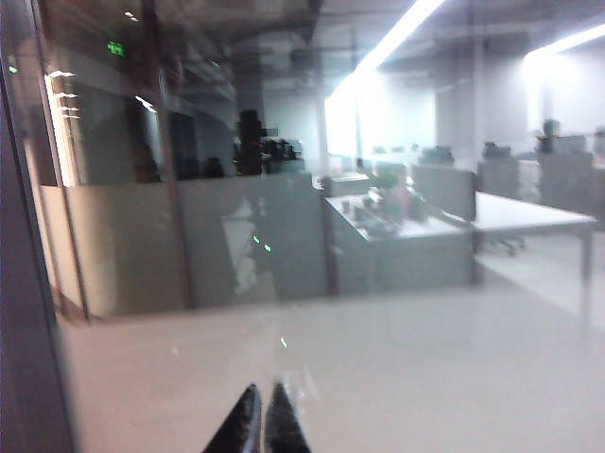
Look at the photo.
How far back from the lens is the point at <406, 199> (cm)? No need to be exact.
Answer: 101 cm
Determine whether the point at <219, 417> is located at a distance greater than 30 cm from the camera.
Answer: Yes
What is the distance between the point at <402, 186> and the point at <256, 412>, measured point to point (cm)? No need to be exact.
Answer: 96 cm
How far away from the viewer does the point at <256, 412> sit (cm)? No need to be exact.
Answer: 9 cm
